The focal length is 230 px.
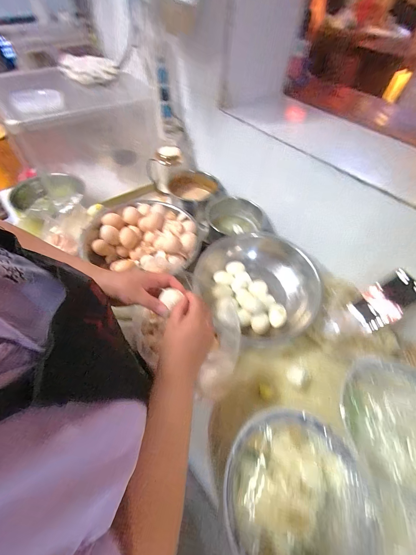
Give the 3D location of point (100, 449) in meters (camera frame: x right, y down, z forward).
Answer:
(-0.087, 0.140, 0.189)

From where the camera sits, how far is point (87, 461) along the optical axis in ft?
0.576

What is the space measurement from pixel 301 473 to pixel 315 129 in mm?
958

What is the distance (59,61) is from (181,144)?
2.079 feet

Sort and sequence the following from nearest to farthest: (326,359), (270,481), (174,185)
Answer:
(270,481), (326,359), (174,185)

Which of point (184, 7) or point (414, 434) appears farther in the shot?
point (184, 7)

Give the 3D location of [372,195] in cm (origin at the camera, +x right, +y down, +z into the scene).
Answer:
(35.3, -17.6, 49.9)

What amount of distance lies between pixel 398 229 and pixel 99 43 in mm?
1259

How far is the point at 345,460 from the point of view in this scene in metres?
0.357

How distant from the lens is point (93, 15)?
2.821ft

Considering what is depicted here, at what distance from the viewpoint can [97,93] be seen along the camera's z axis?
0.851 meters

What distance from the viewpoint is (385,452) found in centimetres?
34.7

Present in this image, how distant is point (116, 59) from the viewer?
0.876 metres

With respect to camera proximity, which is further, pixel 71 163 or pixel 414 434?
pixel 71 163

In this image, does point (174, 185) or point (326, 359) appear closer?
point (326, 359)

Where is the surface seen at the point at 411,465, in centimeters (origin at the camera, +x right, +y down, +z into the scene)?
(28.9, 26.8, 33.0)

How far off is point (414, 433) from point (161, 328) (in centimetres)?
45.6

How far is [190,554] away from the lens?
3.216 feet

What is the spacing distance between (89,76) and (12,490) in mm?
1149

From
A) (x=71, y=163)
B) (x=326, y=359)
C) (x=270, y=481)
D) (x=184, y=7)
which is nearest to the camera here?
(x=270, y=481)

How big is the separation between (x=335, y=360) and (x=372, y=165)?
577mm

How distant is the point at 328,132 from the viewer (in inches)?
30.31

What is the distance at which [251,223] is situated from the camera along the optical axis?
759mm
